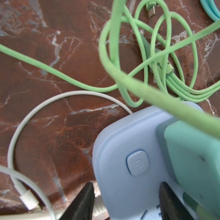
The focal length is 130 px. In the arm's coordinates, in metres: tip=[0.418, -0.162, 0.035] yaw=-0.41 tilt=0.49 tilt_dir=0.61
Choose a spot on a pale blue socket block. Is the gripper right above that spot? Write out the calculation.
Pale blue socket block: pixel (122, 160)
Going straight down, the gripper lands at: (125, 191)
Offset right in the picture ≈ -0.004 m
Offset up in the picture ≈ 0.023 m
Picture right, in the arm's axes = (cos(yaw), sin(yaw)) = (cos(-0.41), sin(-0.41)) = (0.917, -0.399)
Picture up, in the arm's axes = (-sin(yaw), cos(yaw)) = (0.399, 0.917)
Move = offset right × picture right + offset up × picture up = -0.004 × (0.917, -0.399) + 0.023 × (0.399, 0.917) = (0.006, 0.023) m
Goal = tip + move = (0.418, -0.162) + (0.006, 0.023) = (0.424, -0.139) m
Length of the move = √(0.006² + 0.023²) = 0.024 m
Lined up (within 0.02 m)? 0.024 ≥ 0.02, so no
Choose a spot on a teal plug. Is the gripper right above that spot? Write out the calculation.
Teal plug: pixel (212, 160)
Going straight down, the gripper lands at: (125, 191)
Offset right in the picture ≈ 0.023 m
Offset up in the picture ≈ 0.036 m
Picture right, in the arm's axes = (cos(yaw), sin(yaw)) = (cos(-0.41), sin(-0.41)) = (0.917, -0.399)
Picture up, in the arm's axes = (-sin(yaw), cos(yaw)) = (0.399, 0.917)
Move = offset right × picture right + offset up × picture up = 0.023 × (0.917, -0.399) + 0.036 × (0.399, 0.917) = (0.035, 0.024) m
Goal = tip + move = (0.418, -0.162) + (0.035, 0.024) = (0.453, -0.138) m
Length of the move = √(0.035² + 0.024²) = 0.042 m
Lined up (within 0.02 m)? 0.042 ≥ 0.02, so no
